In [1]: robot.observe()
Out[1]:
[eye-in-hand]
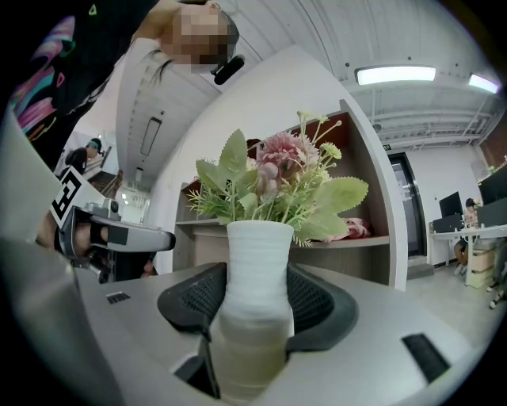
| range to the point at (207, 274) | 3.0 inches |
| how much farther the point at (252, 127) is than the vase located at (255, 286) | 21.4 inches |
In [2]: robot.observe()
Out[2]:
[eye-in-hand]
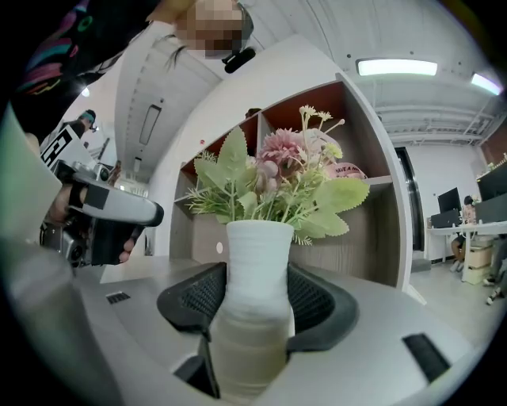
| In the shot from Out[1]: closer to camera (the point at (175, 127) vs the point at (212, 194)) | The point at (212, 194) |
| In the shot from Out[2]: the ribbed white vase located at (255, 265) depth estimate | 3.4 inches |
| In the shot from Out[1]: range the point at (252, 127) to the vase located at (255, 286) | 29.0 inches |
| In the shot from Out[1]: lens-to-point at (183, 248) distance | 25.4 inches |
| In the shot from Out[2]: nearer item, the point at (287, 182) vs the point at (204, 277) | The point at (204, 277) |
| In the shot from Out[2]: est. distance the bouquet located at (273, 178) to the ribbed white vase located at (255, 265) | 2.9 inches |
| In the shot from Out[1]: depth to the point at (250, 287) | 3.1 inches |
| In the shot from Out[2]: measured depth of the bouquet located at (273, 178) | 4.0 inches |
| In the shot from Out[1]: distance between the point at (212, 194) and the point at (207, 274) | 2.8 inches |
